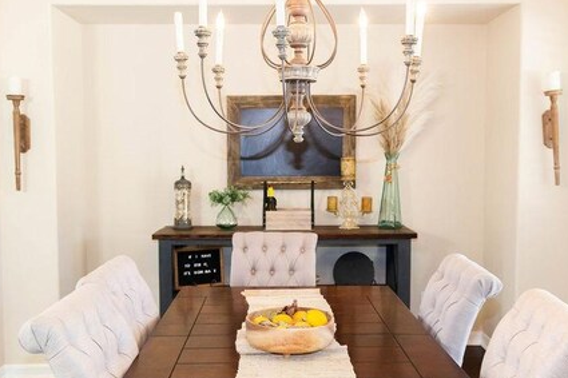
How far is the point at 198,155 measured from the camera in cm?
413

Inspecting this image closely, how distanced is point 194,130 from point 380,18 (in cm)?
151

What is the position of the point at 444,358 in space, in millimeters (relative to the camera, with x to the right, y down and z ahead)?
(517, 548, 1840)

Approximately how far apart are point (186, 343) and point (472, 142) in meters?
2.87

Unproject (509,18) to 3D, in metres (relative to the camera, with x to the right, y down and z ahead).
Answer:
(1.46, -1.10, 3.69)

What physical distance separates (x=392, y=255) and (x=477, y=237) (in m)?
0.73

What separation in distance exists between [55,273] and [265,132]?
1.67 metres

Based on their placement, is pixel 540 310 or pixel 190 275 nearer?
pixel 540 310

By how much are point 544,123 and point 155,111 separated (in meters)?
2.59

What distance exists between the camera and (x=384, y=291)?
281cm

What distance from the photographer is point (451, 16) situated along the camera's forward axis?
3.81 meters

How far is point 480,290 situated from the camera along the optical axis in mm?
2136

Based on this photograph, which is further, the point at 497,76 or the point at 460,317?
the point at 497,76

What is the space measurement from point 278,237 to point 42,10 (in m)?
2.05

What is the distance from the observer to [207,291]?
2.83 metres

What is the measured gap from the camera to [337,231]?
376 centimetres

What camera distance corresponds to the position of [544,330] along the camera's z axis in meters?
1.60

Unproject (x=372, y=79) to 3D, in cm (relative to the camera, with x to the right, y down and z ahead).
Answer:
(63, -78, 409)

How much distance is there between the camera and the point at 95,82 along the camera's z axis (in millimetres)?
4095

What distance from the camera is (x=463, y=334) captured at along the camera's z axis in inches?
85.4

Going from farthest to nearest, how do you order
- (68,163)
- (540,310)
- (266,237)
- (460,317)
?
(68,163), (266,237), (460,317), (540,310)

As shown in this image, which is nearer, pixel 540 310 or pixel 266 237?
pixel 540 310

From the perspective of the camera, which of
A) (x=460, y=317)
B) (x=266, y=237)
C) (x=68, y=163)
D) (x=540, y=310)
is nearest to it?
(x=540, y=310)
